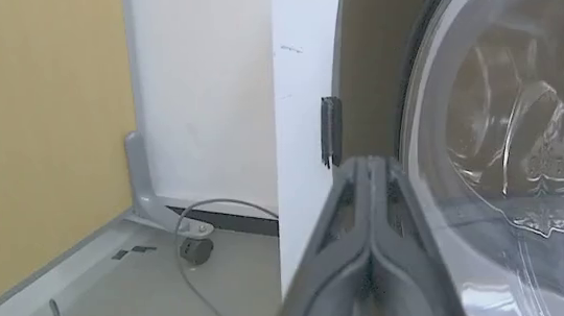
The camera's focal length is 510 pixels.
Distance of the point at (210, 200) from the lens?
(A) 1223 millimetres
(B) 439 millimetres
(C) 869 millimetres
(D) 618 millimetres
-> A
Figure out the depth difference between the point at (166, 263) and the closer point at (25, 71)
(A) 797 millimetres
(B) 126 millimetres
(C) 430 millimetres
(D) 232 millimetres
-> D
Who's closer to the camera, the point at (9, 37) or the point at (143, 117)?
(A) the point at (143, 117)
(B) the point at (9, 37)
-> B
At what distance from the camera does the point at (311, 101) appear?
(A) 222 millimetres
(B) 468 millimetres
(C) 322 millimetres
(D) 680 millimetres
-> B
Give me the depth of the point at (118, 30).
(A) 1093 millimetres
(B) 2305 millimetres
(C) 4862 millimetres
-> A
